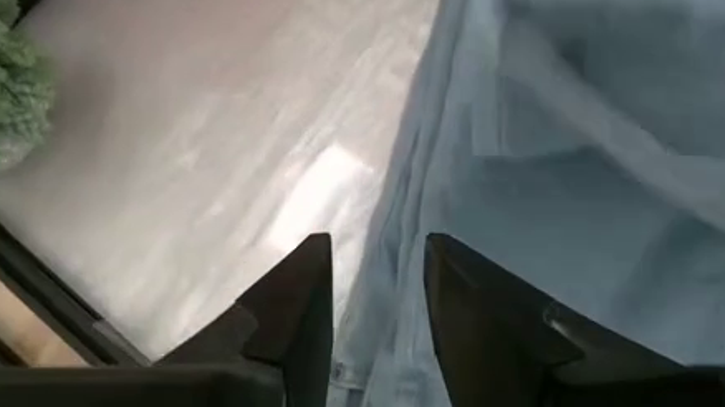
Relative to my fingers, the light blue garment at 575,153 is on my right.
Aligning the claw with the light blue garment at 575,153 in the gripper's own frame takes 13.8 centimeters to the right and 4.6 centimeters down.
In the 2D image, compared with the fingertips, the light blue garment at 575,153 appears higher.
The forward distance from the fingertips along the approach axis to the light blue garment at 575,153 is 20.9 centimeters.
